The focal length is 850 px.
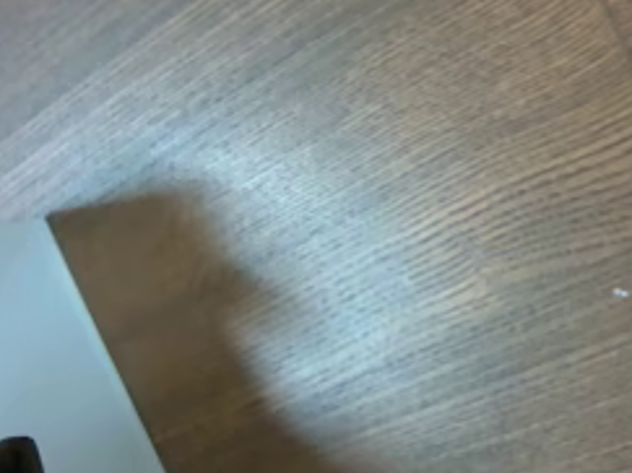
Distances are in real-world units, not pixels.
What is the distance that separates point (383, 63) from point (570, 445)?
0.470 feet

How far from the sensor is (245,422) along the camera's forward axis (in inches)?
13.49

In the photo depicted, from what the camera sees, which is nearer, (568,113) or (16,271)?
(568,113)

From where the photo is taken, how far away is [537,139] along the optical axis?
0.264 m

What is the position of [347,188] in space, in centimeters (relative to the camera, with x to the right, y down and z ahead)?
(1.2, -1.7, 30.3)

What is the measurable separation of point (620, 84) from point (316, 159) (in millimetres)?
112

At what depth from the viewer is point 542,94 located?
261 mm

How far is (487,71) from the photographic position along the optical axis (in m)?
0.269

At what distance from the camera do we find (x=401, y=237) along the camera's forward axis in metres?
0.295

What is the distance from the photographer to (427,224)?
0.289 m

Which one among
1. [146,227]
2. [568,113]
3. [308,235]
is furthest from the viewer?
[146,227]

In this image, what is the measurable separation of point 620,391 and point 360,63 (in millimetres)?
141

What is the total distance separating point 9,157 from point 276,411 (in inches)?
6.35

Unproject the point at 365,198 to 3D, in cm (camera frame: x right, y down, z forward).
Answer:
(1.9, -1.3, 30.0)

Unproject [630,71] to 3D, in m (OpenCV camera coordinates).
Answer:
(0.097, -0.051, 0.245)

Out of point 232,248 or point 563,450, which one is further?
point 232,248

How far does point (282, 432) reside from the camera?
335 mm

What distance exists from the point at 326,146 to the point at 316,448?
0.113 meters

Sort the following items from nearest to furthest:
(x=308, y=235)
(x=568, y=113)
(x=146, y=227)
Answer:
(x=568, y=113) → (x=308, y=235) → (x=146, y=227)

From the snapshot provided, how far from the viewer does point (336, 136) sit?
0.302m

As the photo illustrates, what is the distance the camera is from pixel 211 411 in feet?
1.150

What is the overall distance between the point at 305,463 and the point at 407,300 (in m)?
0.079
